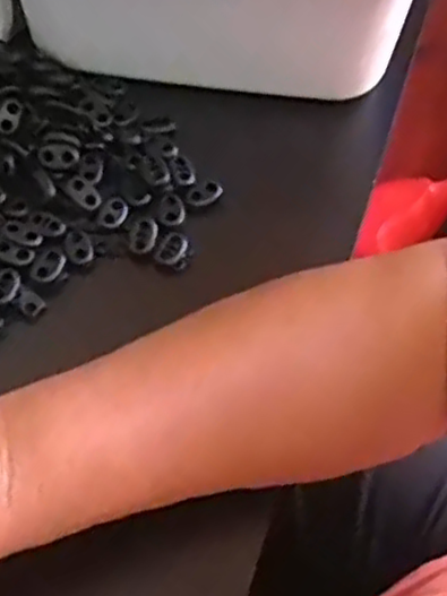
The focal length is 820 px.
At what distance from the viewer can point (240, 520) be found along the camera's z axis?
352 mm

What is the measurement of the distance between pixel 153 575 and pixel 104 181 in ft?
0.673

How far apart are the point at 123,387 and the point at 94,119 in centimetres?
20.0

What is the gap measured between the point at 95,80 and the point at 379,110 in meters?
0.174

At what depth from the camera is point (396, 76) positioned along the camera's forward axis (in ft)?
1.594

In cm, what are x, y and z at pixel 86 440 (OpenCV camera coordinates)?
(-4.9, 5.1, 29.2)

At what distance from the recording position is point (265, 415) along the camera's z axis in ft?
1.049

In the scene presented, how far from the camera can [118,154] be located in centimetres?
44.7

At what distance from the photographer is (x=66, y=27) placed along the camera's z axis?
456mm

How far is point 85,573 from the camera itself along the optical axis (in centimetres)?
35.1

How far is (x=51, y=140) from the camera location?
0.437 metres

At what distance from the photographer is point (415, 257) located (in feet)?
1.128

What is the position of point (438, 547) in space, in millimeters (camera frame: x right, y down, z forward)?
(127, 148, 487)

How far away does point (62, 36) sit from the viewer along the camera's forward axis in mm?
463

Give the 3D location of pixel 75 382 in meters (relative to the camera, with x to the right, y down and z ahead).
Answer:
(-0.055, 0.031, 0.302)

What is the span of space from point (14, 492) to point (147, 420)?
5.4 cm
